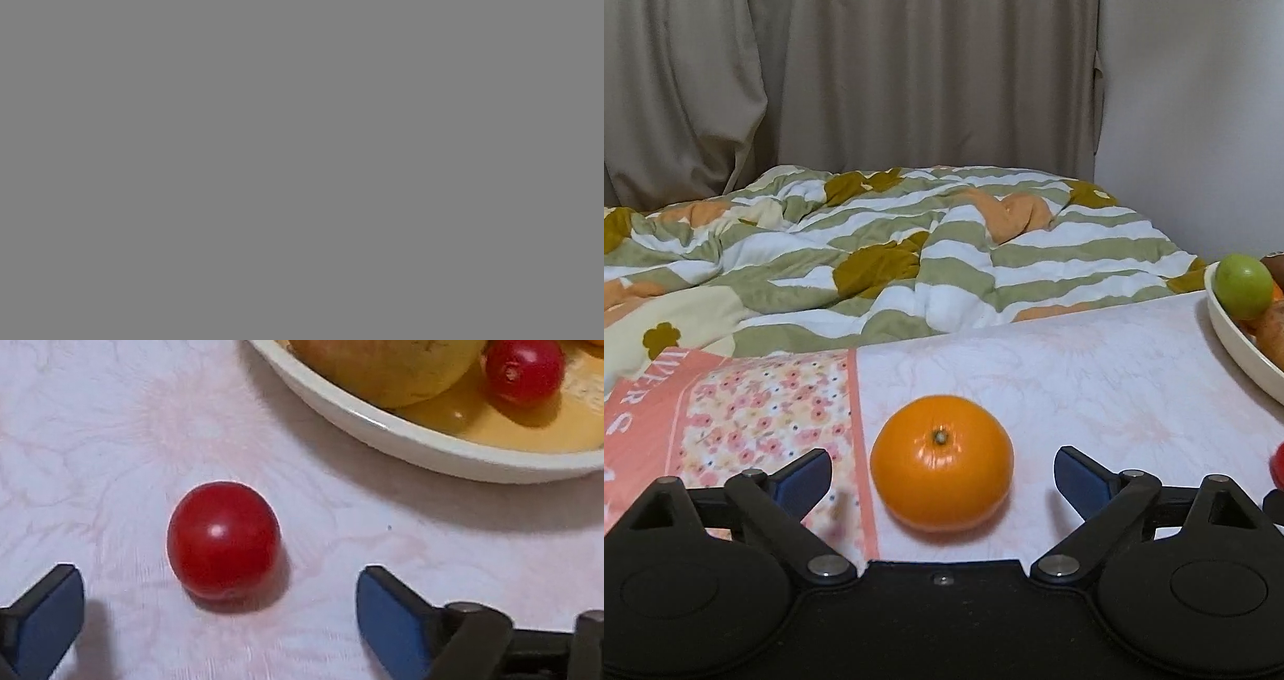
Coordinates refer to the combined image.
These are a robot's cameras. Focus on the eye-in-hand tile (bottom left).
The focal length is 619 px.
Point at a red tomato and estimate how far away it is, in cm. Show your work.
Position in the image: (225, 543)
Edge pixels: (224, 481), (224, 605)
Size in the image = 605 - 481 = 124 px
Physical size ≈ 3.4 cm
Depth = focal length × physical size / size in the image = 619 × 3.4 / 124 = 17.0 cm
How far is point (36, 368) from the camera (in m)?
0.236
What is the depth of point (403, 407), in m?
0.193
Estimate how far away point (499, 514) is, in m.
0.186
